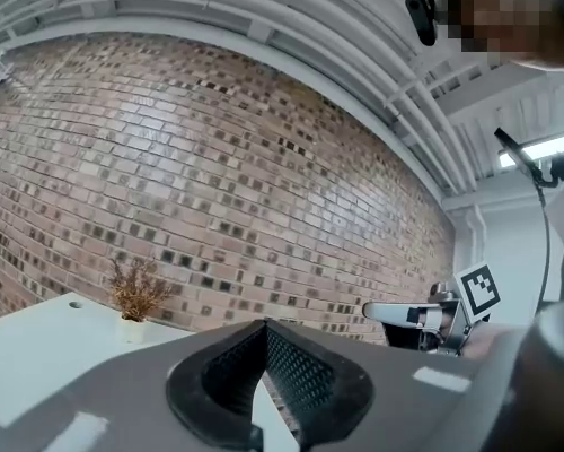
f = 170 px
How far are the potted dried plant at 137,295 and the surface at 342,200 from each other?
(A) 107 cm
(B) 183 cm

A

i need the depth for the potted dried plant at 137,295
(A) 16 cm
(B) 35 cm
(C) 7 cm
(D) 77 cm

B

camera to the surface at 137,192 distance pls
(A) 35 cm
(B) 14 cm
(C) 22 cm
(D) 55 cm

D

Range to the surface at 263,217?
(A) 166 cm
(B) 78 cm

B

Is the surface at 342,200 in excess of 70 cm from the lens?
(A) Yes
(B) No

A

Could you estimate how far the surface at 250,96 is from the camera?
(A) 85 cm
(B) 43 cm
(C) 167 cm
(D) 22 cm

A

